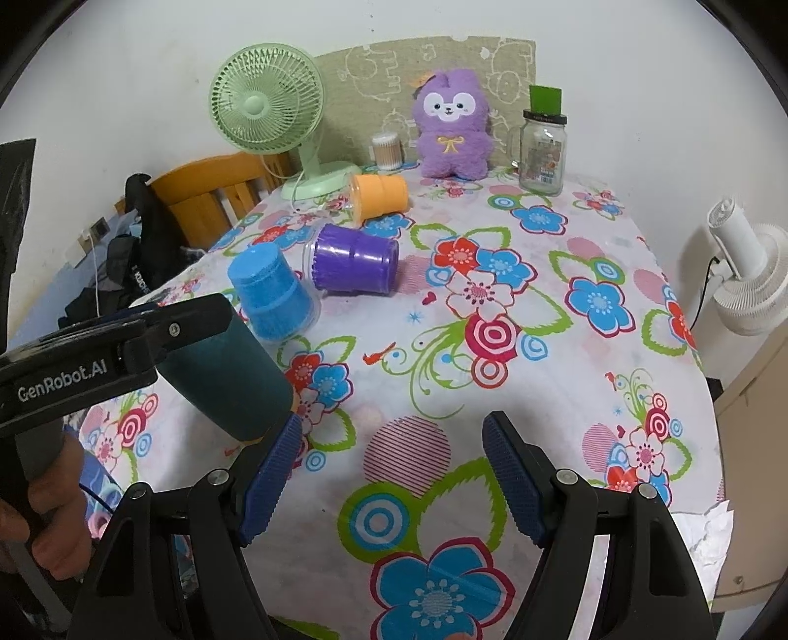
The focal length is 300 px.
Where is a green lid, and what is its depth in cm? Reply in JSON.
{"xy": [545, 98], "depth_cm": 30.1}
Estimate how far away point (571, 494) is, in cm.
6.4
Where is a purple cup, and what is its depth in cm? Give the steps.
Position in the image: (348, 261)
Edges: (308, 253), (396, 272)
Size in pixels = √((396 − 308)² + (272 − 253)²) = 90 px
Physical size ≈ 8.4 cm
Depth = focal length × physical size / size in pixels = 300 × 8.4 / 90 = 28.0 cm
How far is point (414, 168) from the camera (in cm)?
54.9
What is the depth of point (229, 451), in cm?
21.2
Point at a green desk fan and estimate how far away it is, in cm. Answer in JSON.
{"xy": [266, 92], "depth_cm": 32.7}
